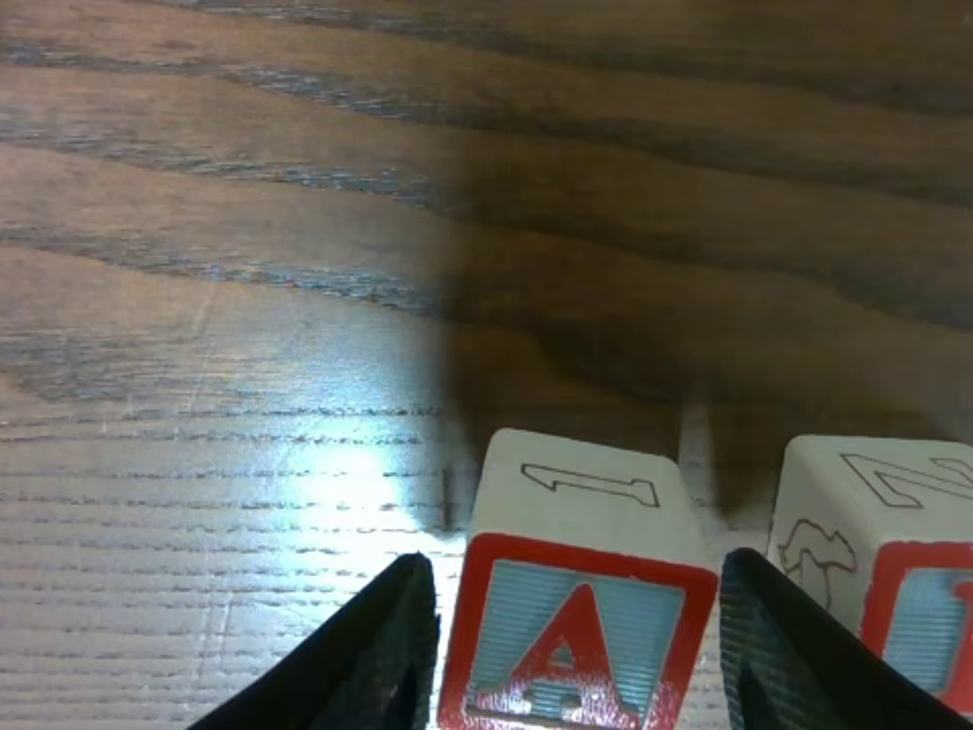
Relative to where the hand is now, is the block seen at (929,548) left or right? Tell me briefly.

My answer: right.

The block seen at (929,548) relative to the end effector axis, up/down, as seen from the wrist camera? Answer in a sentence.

I'd say 2.0 centimeters up.

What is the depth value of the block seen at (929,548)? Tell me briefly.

Somewhere near 7.5 centimeters.

